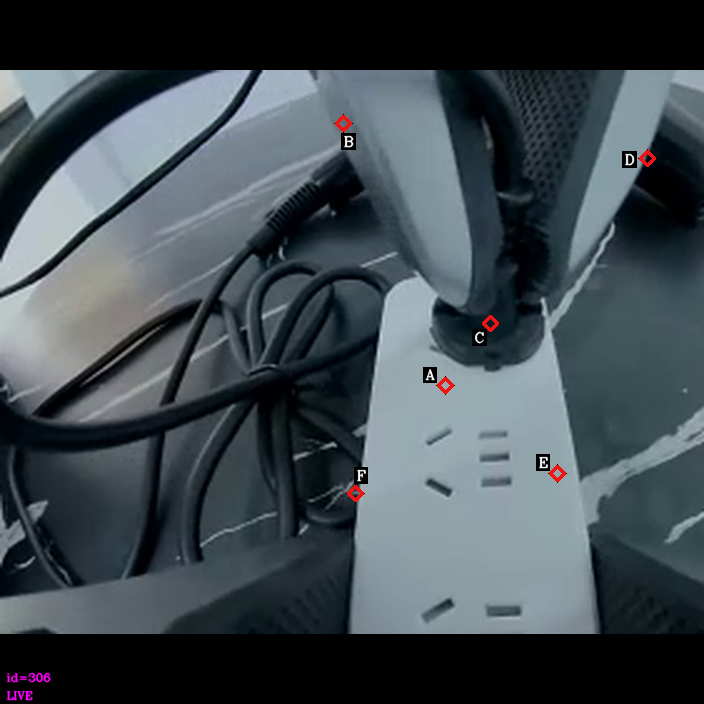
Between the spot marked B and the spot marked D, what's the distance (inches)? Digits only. 6.7
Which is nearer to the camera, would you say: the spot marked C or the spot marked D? spot marked C
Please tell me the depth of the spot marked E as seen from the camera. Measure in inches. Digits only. 3.3
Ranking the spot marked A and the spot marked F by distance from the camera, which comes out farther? spot marked F
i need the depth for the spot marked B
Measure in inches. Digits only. 2.8
